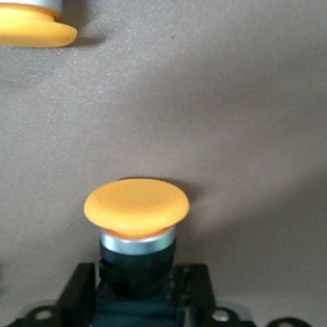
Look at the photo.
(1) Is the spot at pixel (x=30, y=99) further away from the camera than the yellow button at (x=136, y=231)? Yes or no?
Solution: yes
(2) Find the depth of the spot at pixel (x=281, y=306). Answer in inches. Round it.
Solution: 7 inches
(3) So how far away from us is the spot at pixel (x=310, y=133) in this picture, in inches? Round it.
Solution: 6 inches
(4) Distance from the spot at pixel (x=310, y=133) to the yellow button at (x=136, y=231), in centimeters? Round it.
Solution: 8 centimeters
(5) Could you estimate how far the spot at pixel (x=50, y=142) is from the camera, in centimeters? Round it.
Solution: 16 centimeters
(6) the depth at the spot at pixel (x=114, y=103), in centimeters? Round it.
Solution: 15 centimeters
